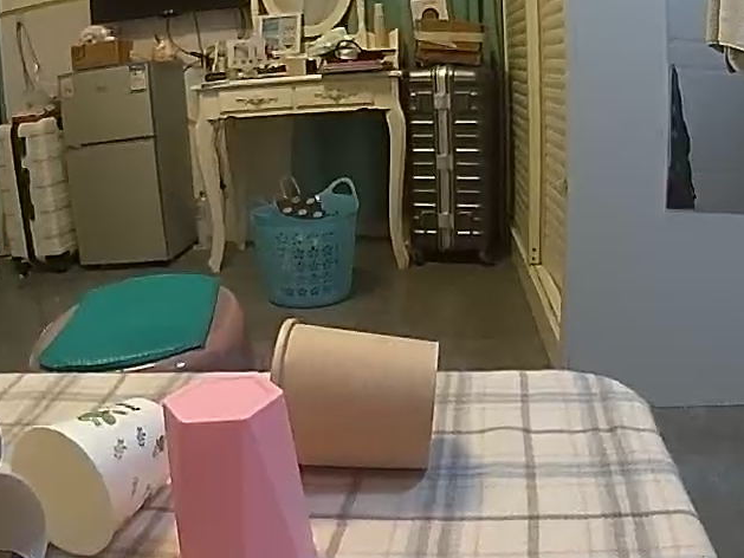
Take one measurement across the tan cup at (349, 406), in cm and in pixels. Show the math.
Actual span ≈ 7.8 cm
Edges: (345, 469), (356, 331)
Span in the image = √((356 − 345)² + (469 − 331)²) = 138 px
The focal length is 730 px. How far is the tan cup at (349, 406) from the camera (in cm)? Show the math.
Distance = focal length × actual span / span in the image = 730 × 7.8 / 138 = 41.3 cm
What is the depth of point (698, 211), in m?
1.350
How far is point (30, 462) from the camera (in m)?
0.352
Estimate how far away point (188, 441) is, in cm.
29.6
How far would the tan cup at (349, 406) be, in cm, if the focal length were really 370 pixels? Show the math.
Distance = focal length × actual span / span in the image = 370 × 7.8 / 138 = 20.9 cm
